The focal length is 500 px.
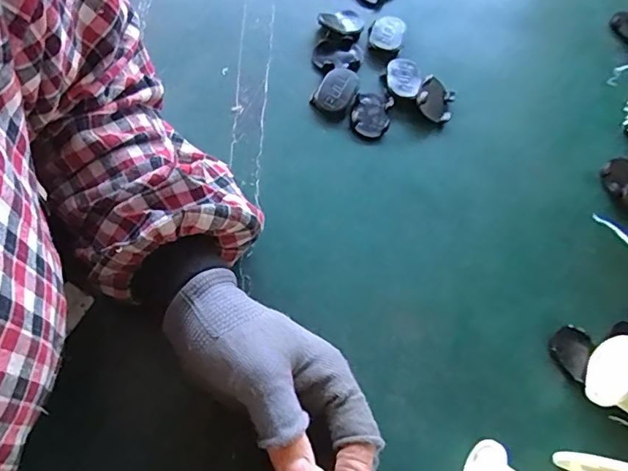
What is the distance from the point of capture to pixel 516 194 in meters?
0.42

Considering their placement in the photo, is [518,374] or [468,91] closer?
[518,374]

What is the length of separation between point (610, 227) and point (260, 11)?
0.34m

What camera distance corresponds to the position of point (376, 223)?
390mm

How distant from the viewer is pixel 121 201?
28.8 centimetres

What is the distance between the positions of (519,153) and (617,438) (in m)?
0.22

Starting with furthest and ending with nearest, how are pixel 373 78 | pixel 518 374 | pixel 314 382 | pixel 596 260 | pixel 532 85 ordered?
pixel 532 85
pixel 373 78
pixel 596 260
pixel 518 374
pixel 314 382

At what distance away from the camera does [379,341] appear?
0.35m

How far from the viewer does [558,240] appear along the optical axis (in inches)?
16.12

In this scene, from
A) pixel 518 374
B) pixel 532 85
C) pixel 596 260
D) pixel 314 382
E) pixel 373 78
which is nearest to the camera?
pixel 314 382

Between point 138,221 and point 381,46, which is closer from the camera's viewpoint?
point 138,221

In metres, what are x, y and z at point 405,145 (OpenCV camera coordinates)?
(0.072, -0.073, 0.423)

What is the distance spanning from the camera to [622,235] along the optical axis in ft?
1.35

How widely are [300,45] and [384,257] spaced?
0.21 meters

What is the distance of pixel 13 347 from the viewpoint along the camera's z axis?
0.19 meters

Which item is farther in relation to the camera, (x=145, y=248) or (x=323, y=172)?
(x=323, y=172)

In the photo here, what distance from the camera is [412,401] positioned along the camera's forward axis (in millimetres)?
340

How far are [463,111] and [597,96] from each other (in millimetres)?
128

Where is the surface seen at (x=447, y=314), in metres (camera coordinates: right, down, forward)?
(0.092, 0.056, 0.369)

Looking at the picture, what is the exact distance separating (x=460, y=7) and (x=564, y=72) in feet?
0.38

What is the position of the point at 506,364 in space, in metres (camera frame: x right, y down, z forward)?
(0.128, 0.088, 0.361)

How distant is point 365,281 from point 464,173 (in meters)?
0.13

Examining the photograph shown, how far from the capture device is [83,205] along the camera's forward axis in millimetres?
294
